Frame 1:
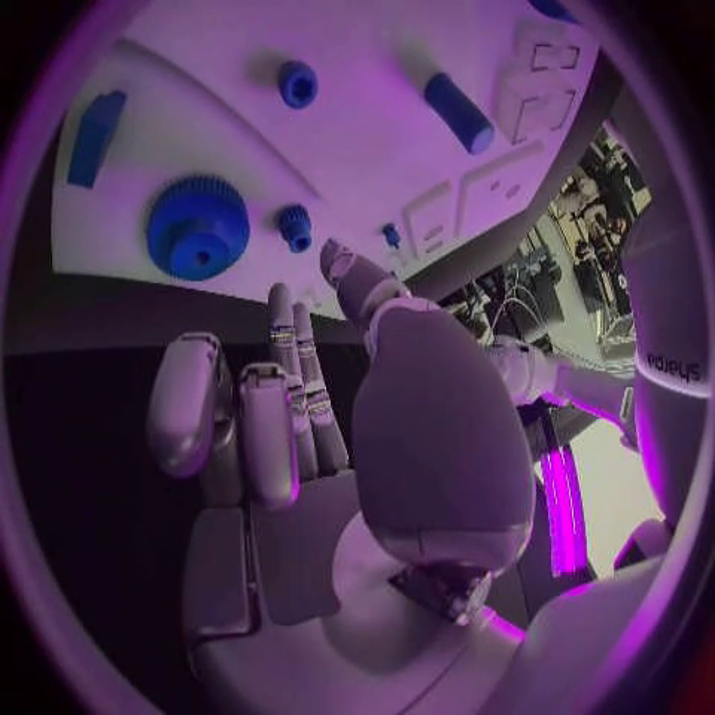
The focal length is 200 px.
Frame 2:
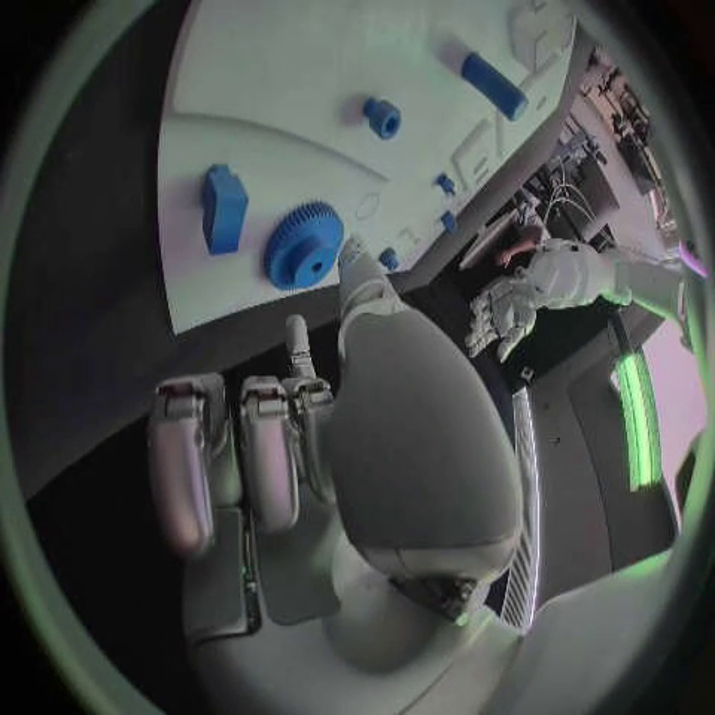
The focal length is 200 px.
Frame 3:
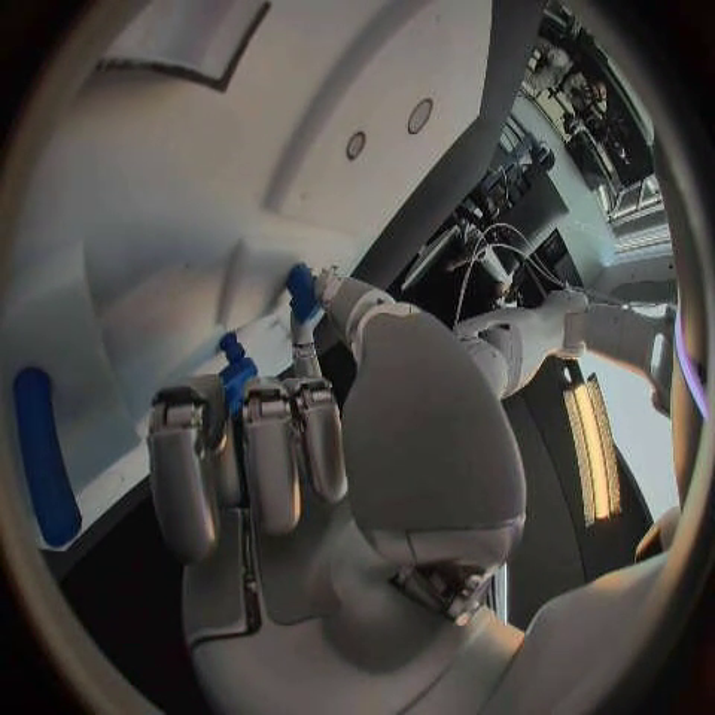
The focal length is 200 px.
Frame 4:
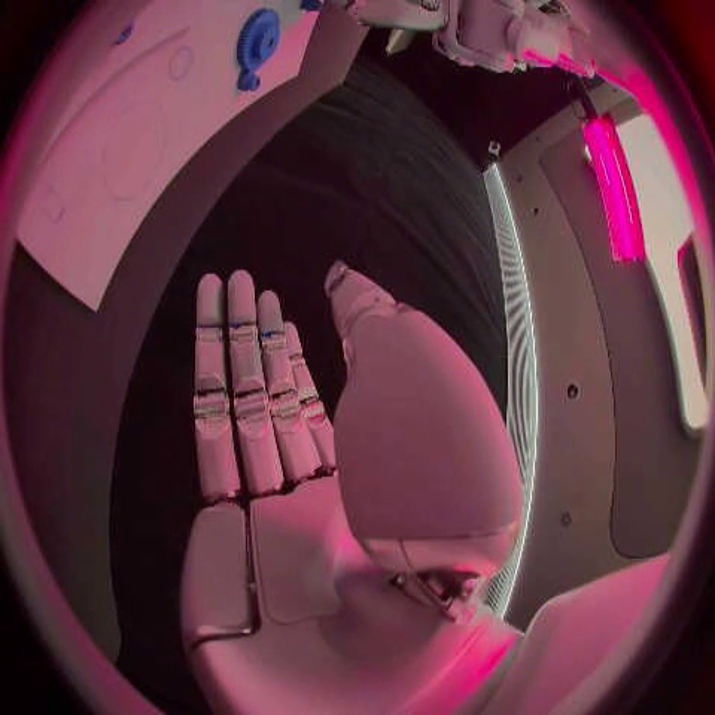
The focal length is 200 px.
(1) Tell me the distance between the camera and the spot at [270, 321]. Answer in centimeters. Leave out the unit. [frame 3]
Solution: 16.8
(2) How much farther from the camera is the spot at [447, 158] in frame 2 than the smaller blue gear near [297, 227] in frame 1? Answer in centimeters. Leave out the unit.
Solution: 2.8
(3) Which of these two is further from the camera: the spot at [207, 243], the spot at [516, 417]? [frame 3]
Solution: spot at [516, 417]
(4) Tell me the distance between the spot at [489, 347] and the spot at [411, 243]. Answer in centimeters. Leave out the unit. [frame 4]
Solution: 67.1
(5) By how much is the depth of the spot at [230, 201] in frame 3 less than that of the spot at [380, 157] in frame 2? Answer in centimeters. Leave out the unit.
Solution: 5.3
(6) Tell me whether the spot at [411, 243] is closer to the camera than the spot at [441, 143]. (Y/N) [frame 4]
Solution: Y
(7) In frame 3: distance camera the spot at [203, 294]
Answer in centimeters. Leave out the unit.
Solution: 8.1
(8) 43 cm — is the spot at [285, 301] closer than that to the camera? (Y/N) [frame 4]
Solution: N
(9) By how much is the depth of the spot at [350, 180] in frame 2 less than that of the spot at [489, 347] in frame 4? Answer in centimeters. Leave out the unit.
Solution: 89.8
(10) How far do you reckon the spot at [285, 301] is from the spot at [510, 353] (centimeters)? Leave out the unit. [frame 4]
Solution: 136.6
